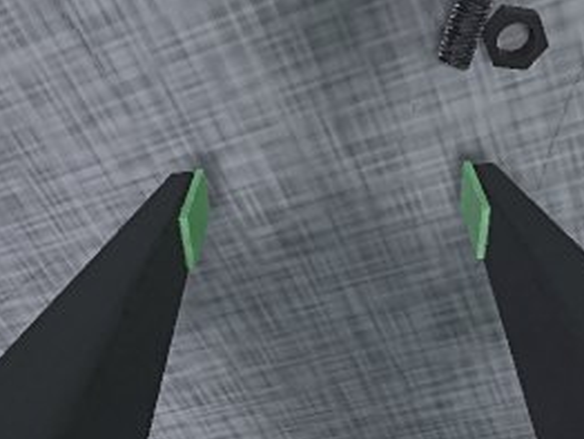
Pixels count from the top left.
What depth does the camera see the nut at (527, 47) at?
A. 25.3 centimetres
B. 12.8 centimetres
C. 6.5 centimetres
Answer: B
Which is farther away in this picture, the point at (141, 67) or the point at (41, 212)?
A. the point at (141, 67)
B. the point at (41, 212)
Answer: B
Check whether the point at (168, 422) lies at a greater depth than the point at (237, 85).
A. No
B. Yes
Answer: B
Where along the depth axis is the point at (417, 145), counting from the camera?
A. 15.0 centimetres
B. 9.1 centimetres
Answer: A
